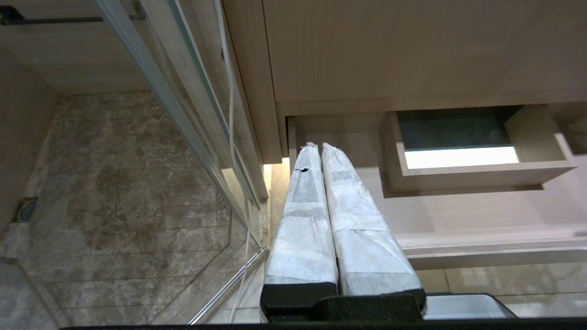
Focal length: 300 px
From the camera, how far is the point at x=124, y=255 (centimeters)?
87.6cm.
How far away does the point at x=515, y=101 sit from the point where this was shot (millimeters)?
696mm.
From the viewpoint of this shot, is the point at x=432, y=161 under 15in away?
No.
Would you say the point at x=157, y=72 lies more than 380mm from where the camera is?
No.
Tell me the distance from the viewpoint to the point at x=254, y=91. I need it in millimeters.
595mm.
